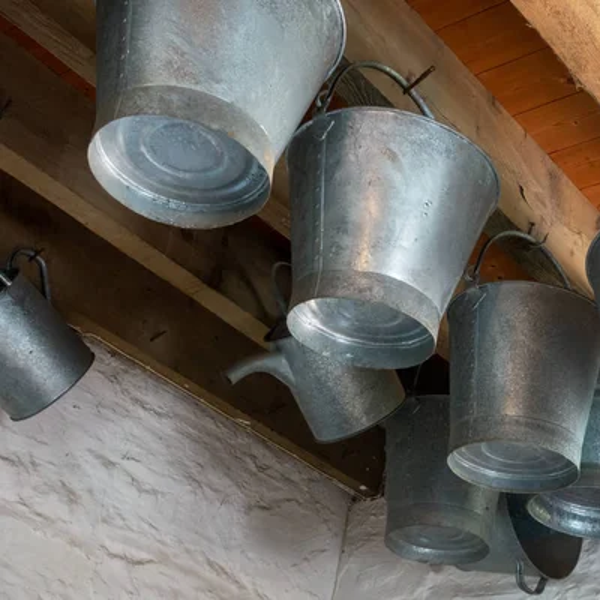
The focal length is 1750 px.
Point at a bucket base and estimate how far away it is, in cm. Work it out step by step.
Location: (177, 171)
Edges: (89, 147), (267, 195)
Apparent span = sqrt((267 - 89)**2 + (195 - 147)**2) = 184 px
Real span ~ 22.6 cm
Distance from the camera = focal length * real span / apparent span = 1750 * 22.6 / 184 = 214.9 cm
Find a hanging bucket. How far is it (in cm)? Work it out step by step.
Location: (381, 228)
Edges: (360, 363), (402, 78)
Apparent span = sqrt((402 - 360)**2 + (363 - 78)**2) = 288 px
Real span ~ 36.5 cm
Distance from the camera = focal length * real span / apparent span = 1750 * 36.5 / 288 = 221.8 cm
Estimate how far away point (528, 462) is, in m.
2.493
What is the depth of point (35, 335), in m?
2.760
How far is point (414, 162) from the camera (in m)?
2.207
